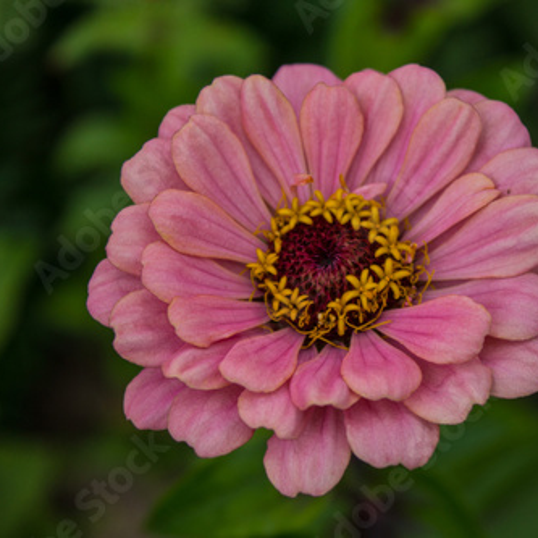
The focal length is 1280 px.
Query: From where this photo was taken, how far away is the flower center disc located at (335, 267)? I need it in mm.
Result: Seen from the camera, the flower center disc located at (335, 267) lies at a depth of 220 millimetres.
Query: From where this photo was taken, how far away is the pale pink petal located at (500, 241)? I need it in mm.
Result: Seen from the camera, the pale pink petal located at (500, 241) lies at a depth of 202 millimetres.
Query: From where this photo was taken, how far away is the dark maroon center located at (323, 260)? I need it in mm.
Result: Seen from the camera, the dark maroon center located at (323, 260) lies at a depth of 222 millimetres.
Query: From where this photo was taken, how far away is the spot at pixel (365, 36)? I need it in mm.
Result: Seen from the camera, the spot at pixel (365, 36) lies at a depth of 287 millimetres.
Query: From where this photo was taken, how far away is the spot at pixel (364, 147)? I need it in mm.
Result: Seen from the camera, the spot at pixel (364, 147) lies at a depth of 216 millimetres.
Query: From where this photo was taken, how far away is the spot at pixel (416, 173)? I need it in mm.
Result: Seen from the camera, the spot at pixel (416, 173) lies at a depth of 214 millimetres.
